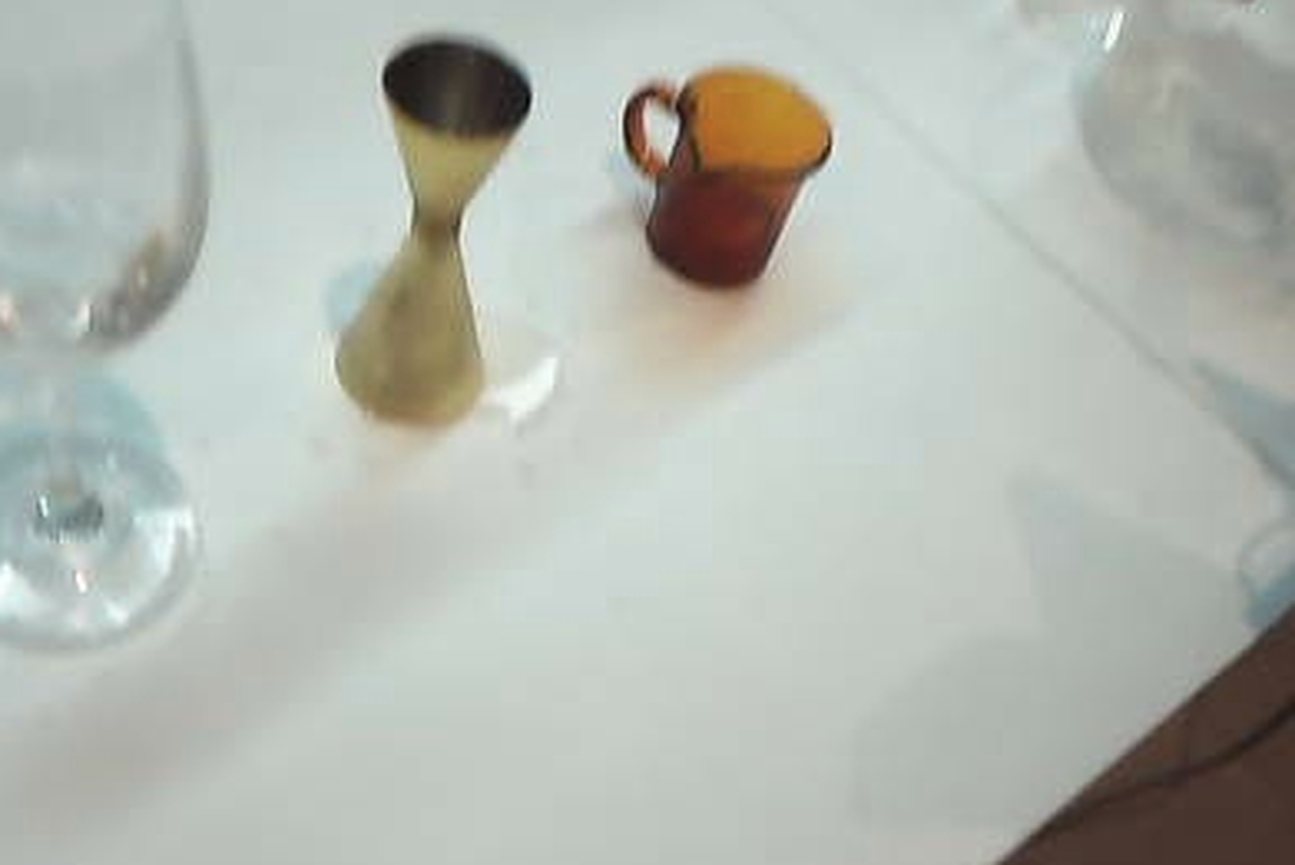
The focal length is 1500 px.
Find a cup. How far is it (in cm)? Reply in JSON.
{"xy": [756, 137], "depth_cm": 54.8}
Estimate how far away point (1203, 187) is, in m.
0.646
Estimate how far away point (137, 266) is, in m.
0.332
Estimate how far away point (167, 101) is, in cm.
31.9
